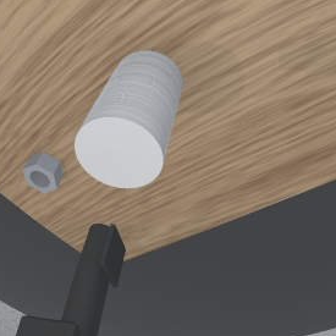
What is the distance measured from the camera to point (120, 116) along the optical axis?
0.174 m

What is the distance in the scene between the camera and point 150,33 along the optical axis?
223 millimetres

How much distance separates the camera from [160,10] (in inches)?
8.32

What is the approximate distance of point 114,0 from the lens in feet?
0.692

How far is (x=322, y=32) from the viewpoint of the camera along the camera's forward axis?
0.657 feet

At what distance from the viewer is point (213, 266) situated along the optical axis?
1.316 ft

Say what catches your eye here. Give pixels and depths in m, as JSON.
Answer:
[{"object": "cylinder", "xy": [131, 121], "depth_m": 0.174}, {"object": "nut", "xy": [45, 166], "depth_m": 0.303}]

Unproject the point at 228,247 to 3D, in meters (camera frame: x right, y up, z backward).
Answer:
(0.065, -0.086, -0.370)

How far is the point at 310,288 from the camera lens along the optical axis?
413 millimetres

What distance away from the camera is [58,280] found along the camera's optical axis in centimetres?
48.5
